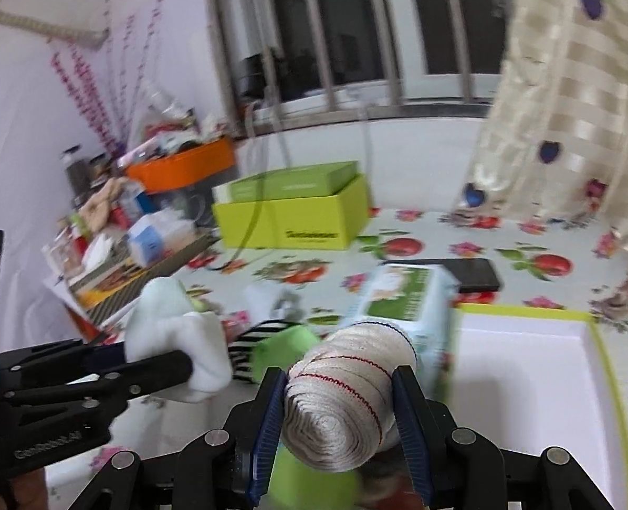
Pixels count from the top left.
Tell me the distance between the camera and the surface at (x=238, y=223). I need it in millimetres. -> about 609 millimetres
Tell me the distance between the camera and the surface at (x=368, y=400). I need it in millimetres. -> about 104 millimetres
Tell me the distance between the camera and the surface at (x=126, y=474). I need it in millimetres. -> about 54 millimetres
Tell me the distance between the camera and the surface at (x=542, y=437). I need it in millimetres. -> about 178 millimetres
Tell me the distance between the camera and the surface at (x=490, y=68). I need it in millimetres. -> about 485 millimetres
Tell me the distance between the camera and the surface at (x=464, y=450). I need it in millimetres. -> about 61 millimetres
